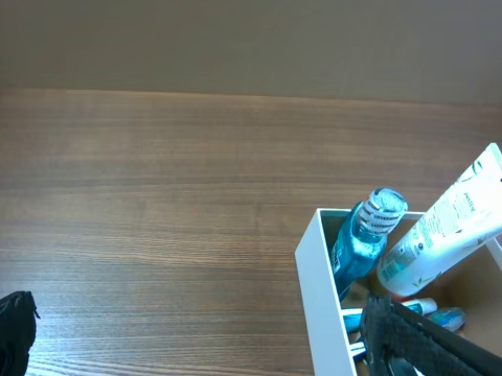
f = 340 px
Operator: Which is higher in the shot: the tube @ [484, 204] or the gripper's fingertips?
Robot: The tube @ [484, 204] is higher in the shot.
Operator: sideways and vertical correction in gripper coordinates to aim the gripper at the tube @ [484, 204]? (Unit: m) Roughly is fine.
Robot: Aligning the claw with the tube @ [484, 204] in the end effector's frame takes 0.24 m to the right and 0.06 m down.
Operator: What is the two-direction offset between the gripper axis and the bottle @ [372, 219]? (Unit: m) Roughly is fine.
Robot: Go 0.15 m to the right and 0.08 m down.
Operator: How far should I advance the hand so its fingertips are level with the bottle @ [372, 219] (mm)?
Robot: About 184 mm along the axis.
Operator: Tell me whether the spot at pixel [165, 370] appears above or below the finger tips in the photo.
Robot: The spot at pixel [165, 370] appears below the finger tips in the photo.
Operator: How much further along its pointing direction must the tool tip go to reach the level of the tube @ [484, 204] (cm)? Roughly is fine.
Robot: Roughly 18 cm.
